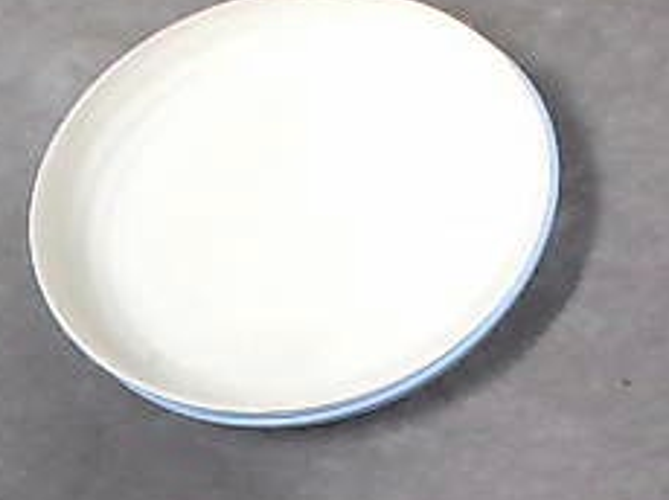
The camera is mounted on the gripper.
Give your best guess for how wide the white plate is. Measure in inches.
roughly 7.6 inches

